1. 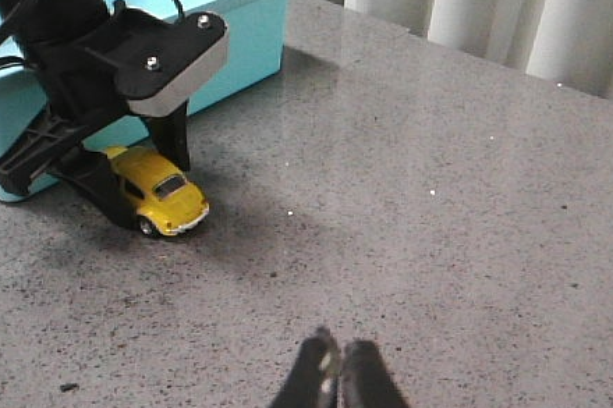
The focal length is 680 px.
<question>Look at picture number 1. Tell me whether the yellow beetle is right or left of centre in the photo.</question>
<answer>left</answer>
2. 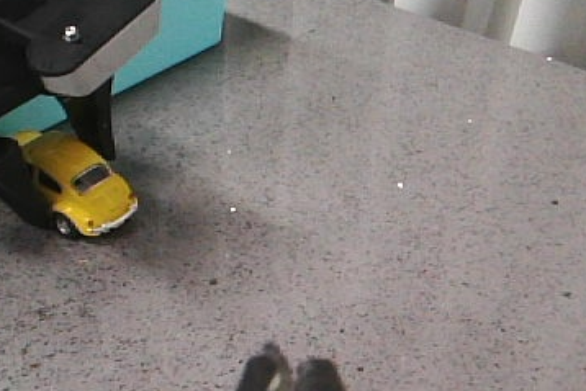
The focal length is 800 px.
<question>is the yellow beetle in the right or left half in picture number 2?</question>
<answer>left</answer>
